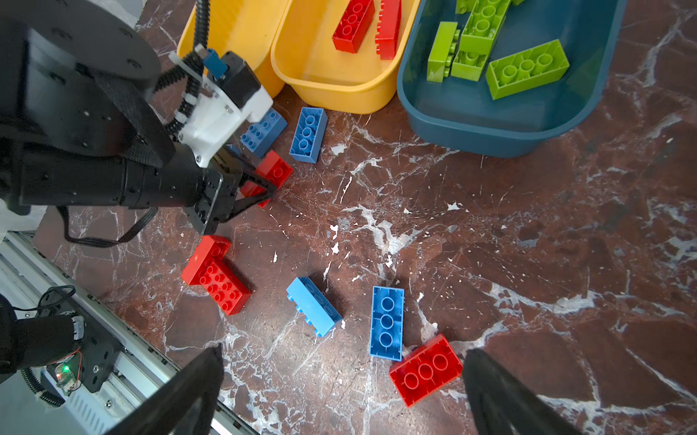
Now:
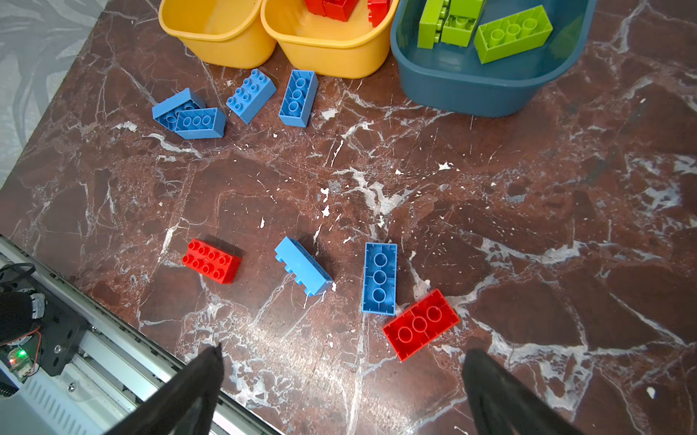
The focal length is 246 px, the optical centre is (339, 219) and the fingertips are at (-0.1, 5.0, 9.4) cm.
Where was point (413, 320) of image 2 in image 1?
[419, 366]
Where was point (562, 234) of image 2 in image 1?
[576, 283]
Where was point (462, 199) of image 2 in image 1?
[471, 242]
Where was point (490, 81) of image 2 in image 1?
[500, 133]
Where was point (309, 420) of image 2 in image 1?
out of view
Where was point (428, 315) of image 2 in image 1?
[434, 363]
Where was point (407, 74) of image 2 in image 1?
[414, 119]
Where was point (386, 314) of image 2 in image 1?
[392, 359]
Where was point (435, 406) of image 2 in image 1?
out of view
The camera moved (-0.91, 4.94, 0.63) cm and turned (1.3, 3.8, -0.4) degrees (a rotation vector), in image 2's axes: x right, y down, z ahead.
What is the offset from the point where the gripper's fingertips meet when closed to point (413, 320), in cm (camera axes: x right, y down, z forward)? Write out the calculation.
In image 1: (419, 366)
Lens distortion: small
Without the rotation = (419, 366) rotated by (-1.3, -3.8, 0.4) degrees = (401, 371)
Disparity in y = 371 − 320 = 51 px
Pixels from centre = 371 − 219 = 152 px
Depth = (focal length × move down − pixels from centre × move ahead) / disparity = (246 × 4.94 − 152 × 0.63) / 51 = (1215.24 − 95.76) / 51 = 1119.48 / 51 = 22.0 cm
Right of the camera ≈ 6.6 cm
Down from the camera ≈ 8.5 cm
From the fingertips = (right, down, depth) − fingertips = (6.6, 8.5, 22.0) − (-0.1, 5.0, 9.4) = (6.7, 3.5, 12.6) cm
Between the fingers? no
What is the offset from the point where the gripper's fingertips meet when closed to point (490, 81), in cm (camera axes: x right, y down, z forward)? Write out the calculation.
In image 1: (500, 133)
Lens distortion: small
Without the rotation = (500, 133) rotated by (-1.3, -3.8, 0.4) degrees = (477, 143)
Disparity in y = 143 − 81 = 62 px
Pixels from centre = 143 − 219 = -76 px
Depth = (focal length × move down − pixels from centre × move ahead) / disparity = (246 × 4.94 − (-76) × 0.63) / 62 = (1215.24 − (-47.88)) / 62 = 1263.12 / 62 = 20.4 cm
Right of the camera ≈ 12.6 cm
Down from the camera ≈ -10.7 cm
From the fingertips = (right, down, depth) − fingertips = (12.6, -10.7, 20.4) − (-0.1, 5.0, 9.4) = (12.7, -15.7, 11.0) cm
Between the fingers? no
